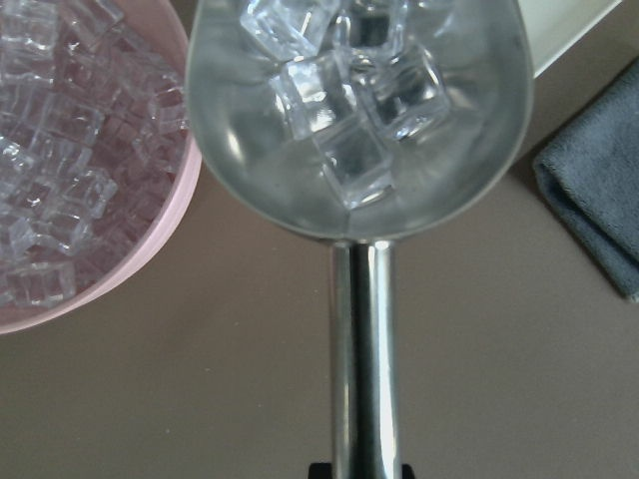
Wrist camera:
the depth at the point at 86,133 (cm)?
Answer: 25.6 cm.
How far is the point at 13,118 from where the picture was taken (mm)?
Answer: 255 mm.
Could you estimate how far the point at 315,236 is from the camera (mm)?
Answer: 122 mm.
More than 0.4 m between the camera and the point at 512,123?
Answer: No.
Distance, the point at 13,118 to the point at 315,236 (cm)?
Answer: 22.5 cm.
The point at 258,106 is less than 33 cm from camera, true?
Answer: Yes.
